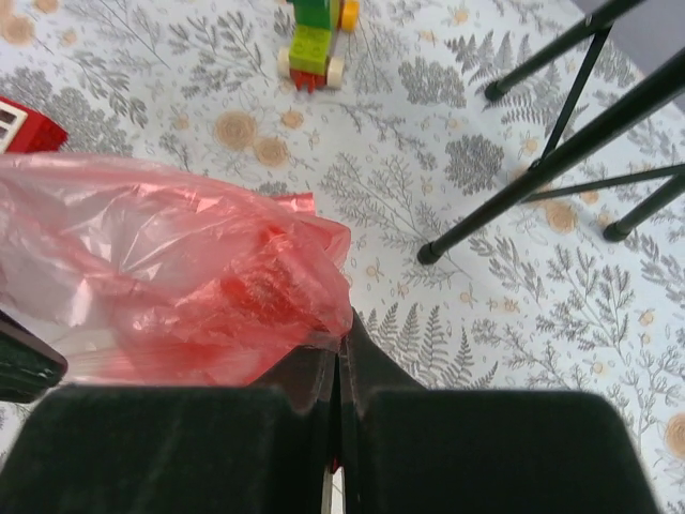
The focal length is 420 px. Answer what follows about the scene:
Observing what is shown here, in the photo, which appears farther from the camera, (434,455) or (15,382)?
(15,382)

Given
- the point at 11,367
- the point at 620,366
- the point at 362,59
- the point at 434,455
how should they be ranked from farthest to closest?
the point at 362,59 > the point at 620,366 > the point at 11,367 > the point at 434,455

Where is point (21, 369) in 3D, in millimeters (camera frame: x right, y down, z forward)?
(-75, 25, 98)

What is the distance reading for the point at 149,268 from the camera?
4.67 inches

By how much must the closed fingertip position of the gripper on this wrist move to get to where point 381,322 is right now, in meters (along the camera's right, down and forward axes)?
(0.036, 0.035, 0.226)

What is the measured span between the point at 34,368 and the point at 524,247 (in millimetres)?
383

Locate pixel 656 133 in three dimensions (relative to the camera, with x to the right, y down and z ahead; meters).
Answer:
(0.316, -0.129, 0.419)

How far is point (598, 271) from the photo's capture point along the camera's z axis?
0.392 metres

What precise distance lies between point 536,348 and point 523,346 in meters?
0.012

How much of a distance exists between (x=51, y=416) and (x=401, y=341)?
0.353 m

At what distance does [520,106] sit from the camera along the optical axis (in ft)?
1.370

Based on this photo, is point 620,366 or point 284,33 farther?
point 284,33

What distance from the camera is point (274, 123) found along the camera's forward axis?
1.321 ft

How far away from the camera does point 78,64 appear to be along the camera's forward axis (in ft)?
1.327

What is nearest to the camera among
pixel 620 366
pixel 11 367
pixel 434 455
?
pixel 434 455

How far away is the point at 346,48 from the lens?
420 millimetres

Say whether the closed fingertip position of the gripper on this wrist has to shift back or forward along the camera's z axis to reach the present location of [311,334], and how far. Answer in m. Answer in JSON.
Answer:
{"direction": "back", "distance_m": 0.039}

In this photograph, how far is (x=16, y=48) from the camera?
405mm

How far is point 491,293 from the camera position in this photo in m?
0.384

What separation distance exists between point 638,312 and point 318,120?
1.150 ft

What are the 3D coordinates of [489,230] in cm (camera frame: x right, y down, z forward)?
(13.8, -2.9, 39.4)

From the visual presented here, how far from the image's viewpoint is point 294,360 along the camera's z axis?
96 millimetres

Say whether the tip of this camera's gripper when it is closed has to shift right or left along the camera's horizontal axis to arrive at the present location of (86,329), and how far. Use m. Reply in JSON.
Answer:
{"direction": "left", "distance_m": 0.075}

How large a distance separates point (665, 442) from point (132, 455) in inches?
18.66

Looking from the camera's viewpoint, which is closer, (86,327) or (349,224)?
(86,327)

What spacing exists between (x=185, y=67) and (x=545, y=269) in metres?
0.396

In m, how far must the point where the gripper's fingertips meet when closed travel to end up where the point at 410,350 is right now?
0.238
